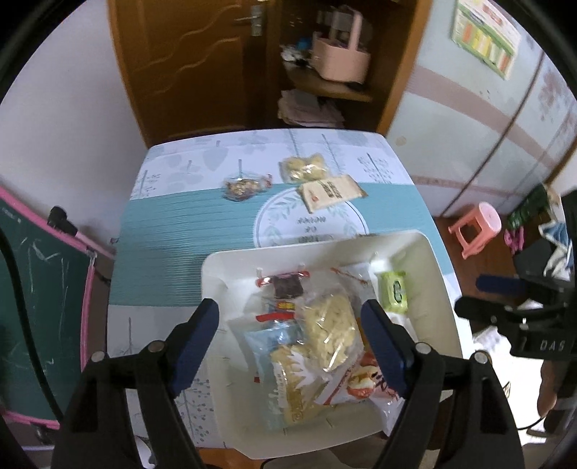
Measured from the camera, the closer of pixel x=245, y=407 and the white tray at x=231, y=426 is the white tray at x=231, y=426.
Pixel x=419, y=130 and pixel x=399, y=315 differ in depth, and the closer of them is pixel x=399, y=315.
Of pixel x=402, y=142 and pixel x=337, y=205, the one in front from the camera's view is pixel x=337, y=205.
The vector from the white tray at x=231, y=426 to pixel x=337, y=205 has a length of 40 cm.
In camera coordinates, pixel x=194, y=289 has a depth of 32 cm.
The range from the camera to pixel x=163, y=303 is 30 cm.
